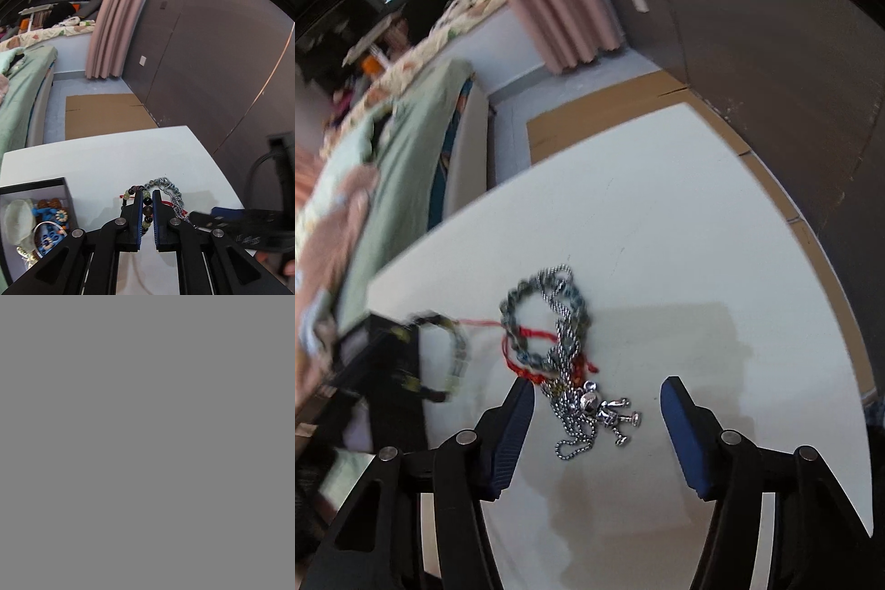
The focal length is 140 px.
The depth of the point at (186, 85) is 77 centimeters.
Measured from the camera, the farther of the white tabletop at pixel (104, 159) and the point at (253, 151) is the point at (253, 151).
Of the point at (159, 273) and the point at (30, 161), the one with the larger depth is the point at (30, 161).
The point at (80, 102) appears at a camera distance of 103 centimeters.
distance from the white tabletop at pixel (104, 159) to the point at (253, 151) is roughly 59 centimeters
